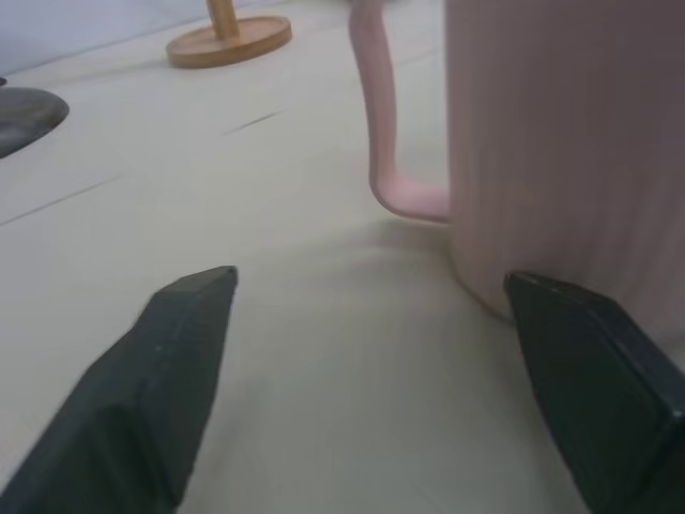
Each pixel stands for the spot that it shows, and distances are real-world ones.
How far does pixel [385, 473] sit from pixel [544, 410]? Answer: 3.8 cm
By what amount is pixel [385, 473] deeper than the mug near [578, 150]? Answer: 2.1 cm
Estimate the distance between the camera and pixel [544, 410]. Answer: 8.0 cm
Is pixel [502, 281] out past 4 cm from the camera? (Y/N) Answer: Y
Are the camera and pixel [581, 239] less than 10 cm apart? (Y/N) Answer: Y
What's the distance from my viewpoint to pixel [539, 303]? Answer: 8.3 cm
